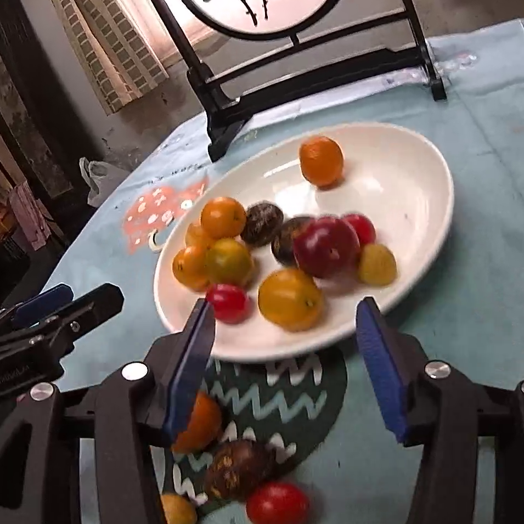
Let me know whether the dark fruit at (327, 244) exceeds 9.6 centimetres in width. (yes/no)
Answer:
No.
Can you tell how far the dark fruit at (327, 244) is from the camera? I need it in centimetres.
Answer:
Roughly 19.1 centimetres.
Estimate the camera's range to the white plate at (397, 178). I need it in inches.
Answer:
Roughly 10.8 inches.
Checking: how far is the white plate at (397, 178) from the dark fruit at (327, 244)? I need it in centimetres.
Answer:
Roughly 12.0 centimetres.
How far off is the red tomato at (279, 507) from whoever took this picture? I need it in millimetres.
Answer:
Roughly 113 millimetres.
